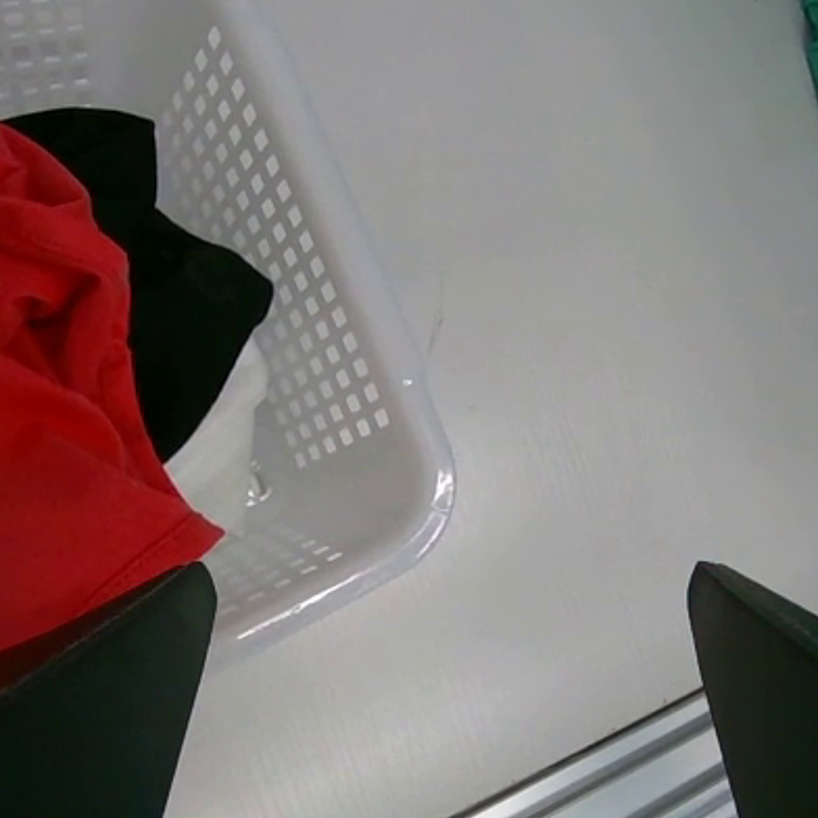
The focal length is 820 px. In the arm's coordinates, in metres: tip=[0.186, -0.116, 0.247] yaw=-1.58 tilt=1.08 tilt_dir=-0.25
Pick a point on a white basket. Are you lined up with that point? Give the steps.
White basket: pixel (172, 46)
Where the gripper would land, going straight down: (292, 587)
Error right in the image ~ -0.047 m
Error up in the image ~ 0.208 m
Image right, in the arm's axes = (cos(yaw), sin(yaw)) = (cos(-1.58), sin(-1.58)) = (-0.009, -1.000)
Image up, in the arm's axes = (-sin(yaw), cos(yaw)) = (1.000, -0.009)
Move = error right * image right + error up * image up = -0.047 * (-0.009, -1.000) + 0.208 * (1.000, -0.009) = (0.208, 0.045) m
Goal = tip + move = (0.186, -0.116) + (0.208, 0.045) = (0.394, -0.071) m
Length of the move = sqrt(0.208**2 + 0.045**2) = 0.213 m
Lined up (within 0.02 m)? 0.213 >= 0.02, so no
